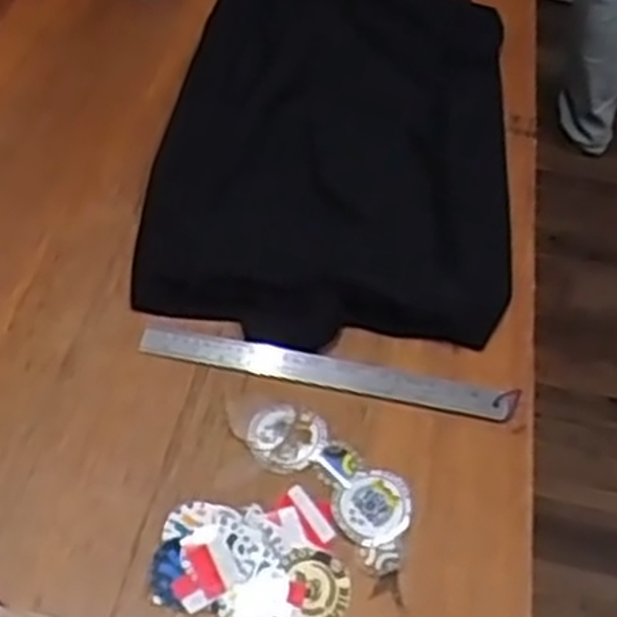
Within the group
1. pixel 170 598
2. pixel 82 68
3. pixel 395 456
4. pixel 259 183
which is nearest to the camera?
pixel 170 598

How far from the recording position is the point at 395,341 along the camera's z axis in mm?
896

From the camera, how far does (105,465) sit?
79.8 cm

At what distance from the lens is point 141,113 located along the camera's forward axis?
1.012m

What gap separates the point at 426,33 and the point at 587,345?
924 mm

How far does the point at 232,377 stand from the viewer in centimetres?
86.0

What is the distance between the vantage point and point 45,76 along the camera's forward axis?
1057mm

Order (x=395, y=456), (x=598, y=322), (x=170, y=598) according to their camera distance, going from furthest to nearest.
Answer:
(x=598, y=322), (x=395, y=456), (x=170, y=598)

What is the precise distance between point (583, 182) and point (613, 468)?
702 millimetres

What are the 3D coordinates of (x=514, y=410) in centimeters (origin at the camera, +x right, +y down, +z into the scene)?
(18.1, 8.6, 87.0)

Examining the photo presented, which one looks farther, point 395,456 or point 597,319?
point 597,319

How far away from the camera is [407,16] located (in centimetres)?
114.8

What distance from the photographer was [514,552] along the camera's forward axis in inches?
31.49

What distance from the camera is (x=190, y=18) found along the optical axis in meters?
1.118

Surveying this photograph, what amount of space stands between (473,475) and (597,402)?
104.4cm

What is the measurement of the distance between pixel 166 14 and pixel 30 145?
26.0 centimetres

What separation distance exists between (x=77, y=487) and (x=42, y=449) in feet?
0.154

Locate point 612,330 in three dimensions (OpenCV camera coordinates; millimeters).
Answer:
(599, 37, 1933)

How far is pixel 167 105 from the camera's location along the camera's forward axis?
40.23 inches

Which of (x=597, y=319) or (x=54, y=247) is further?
(x=597, y=319)

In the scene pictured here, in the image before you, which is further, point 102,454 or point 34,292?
point 34,292

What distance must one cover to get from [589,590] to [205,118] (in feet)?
3.358

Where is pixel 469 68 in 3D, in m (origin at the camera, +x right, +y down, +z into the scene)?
(0.193, -0.288, 1.127)
